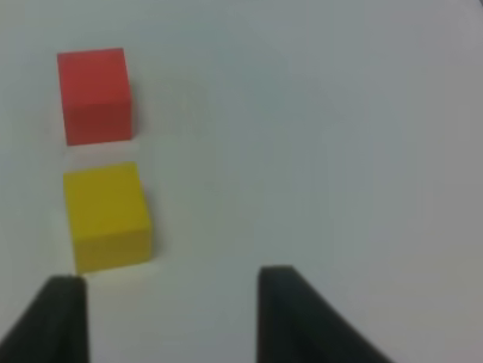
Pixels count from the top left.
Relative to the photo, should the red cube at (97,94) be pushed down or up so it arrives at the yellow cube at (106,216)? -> Down
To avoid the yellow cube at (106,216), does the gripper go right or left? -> Right
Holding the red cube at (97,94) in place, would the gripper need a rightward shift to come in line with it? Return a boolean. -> False
